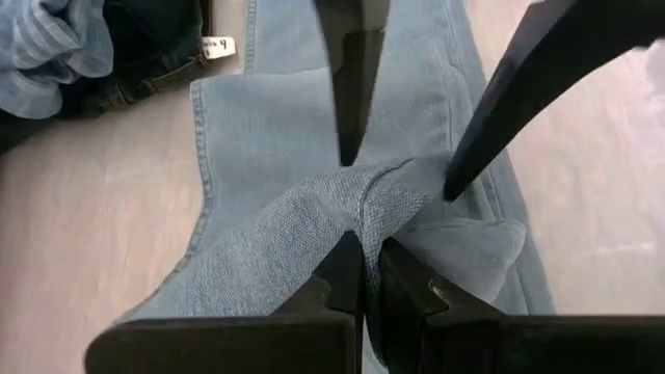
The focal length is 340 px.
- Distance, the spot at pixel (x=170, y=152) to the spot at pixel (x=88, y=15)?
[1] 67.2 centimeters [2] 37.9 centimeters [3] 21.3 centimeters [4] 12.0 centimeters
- [4] 12.0 centimeters
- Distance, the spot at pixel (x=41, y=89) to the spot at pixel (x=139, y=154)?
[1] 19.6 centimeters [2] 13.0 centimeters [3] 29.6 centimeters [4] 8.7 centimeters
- [4] 8.7 centimeters
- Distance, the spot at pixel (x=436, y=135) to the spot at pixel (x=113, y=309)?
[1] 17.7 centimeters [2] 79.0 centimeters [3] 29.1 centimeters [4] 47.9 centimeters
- [3] 29.1 centimeters
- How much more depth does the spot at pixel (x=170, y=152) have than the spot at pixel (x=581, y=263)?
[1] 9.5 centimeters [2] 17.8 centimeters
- [1] 9.5 centimeters
